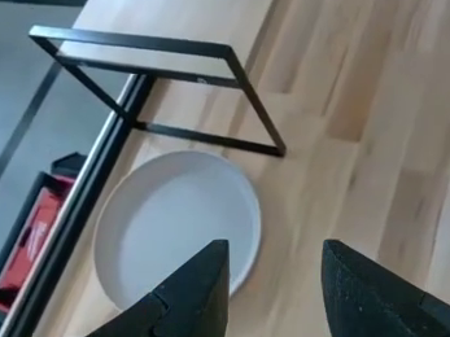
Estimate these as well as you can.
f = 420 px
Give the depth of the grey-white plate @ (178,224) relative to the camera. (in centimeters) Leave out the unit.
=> 45.2
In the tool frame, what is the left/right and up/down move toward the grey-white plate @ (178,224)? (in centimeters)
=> 8.0 left, 13.8 down
